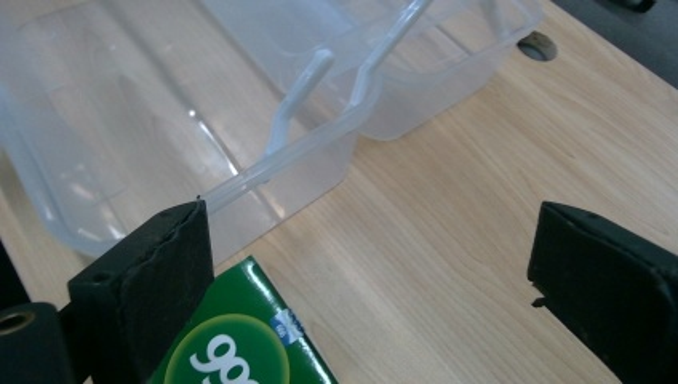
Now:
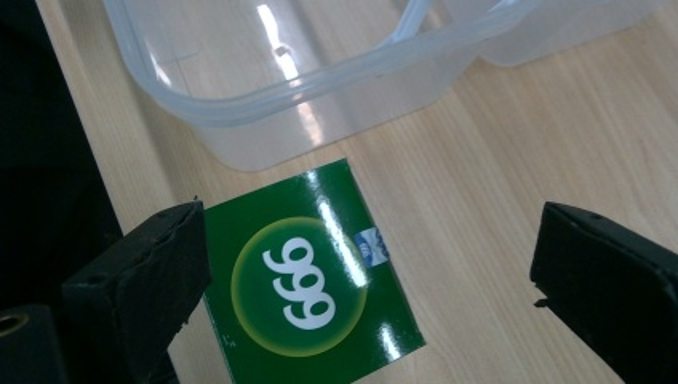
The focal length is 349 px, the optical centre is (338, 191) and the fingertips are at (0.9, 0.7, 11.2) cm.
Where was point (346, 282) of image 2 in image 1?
[269, 364]
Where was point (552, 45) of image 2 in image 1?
[426, 113]
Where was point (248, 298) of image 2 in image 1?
out of view
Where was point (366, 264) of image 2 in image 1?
[285, 343]
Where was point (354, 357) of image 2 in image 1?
out of view
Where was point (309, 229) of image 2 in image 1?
[229, 324]
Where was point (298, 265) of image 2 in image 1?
[223, 360]
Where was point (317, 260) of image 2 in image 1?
[240, 351]
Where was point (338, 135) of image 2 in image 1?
[262, 230]
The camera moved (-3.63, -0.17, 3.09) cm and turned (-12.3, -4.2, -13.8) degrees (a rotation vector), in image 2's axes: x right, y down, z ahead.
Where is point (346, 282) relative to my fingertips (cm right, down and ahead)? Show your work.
In image 1: (269, 364)
Lens distortion: small
Without the rotation = (269, 364) rotated by (12.3, 4.2, 13.8) degrees = (272, 261)
Parallax in x = 272 - 346 = -74 px
Pixels from centre = 272 - 338 = -66 px
Depth = (focal length · move right - pixels from centre · move ahead) / parallax = (349 · (-3.63) - (-66) · 3.09) / (-74) = (-1266.87 - (-203.94)) / (-74) = -1062.93 / (-74) = 14.4 cm
Right of the camera = (x - centre x) · depth / focal length = (346 - 338) · 14.4 / 349 = 0.3 cm
Down from the camera = (y - centre y) · depth / focal length = (282 - 191) · 14.4 / 349 = 3.8 cm
From the fingertips = (right, down, depth) - fingertips = (0.3, 3.8, 14.4) - (0.9, 0.7, 11.2) = (-0.6, 3.1, 3.2) cm
Between the fingers? no
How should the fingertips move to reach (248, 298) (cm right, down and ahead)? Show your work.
In image 1: out of view, so can't triangulate
Estimated depth ≈ 13.7 cm
Right of the camera = (x - centre x) · depth / focal length = (248 - 338) · 13.7 / 349 = -3.5 cm
Down from the camera = (y - centre y) · depth / focal length = (298 - 191) · 13.7 / 349 = 4.2 cm
From the fingertips = (right, down, depth) - fingertips = (-3.5, 4.2, 13.7) - (0.9, 0.7, 11.2) = (-4.4, 3.5, 2.5) cm
Between the fingers? no
